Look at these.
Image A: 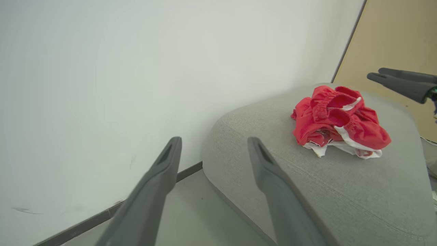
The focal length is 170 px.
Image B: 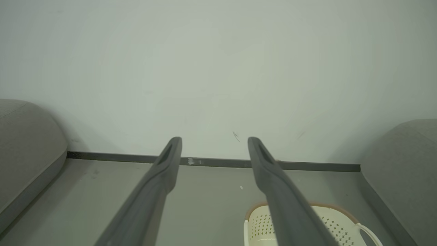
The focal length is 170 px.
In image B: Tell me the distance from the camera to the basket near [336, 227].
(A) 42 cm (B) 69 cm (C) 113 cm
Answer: A
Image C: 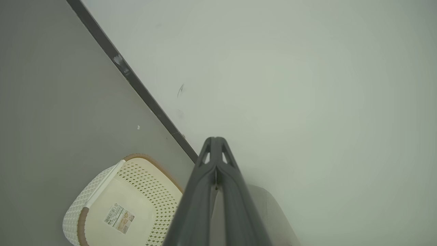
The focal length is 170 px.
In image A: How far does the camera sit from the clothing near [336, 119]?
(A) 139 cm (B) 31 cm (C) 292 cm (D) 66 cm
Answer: B
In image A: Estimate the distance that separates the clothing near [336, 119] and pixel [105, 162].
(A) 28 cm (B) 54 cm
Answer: B
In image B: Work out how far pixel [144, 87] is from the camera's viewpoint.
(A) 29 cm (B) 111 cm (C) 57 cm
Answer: C
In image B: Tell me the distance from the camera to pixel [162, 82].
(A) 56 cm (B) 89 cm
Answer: A
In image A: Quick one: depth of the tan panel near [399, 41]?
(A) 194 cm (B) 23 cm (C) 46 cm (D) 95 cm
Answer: D
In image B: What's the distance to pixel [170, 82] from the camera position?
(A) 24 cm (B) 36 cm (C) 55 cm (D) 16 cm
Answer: C
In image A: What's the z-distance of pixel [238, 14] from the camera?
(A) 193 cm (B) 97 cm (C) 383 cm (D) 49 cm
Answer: D
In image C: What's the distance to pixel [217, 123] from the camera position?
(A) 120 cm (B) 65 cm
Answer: B
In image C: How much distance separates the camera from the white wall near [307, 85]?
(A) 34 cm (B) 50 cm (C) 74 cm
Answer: B
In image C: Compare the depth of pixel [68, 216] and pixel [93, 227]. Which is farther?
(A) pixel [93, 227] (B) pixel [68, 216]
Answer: A
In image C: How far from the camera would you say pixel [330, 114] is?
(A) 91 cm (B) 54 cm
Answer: B
